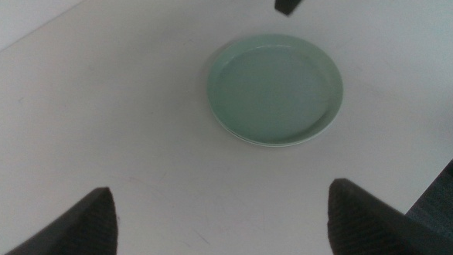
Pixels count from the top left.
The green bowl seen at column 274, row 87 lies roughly 17 in from the fingertips.
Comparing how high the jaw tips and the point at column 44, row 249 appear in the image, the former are higher.
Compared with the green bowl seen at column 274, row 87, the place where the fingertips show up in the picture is lower.
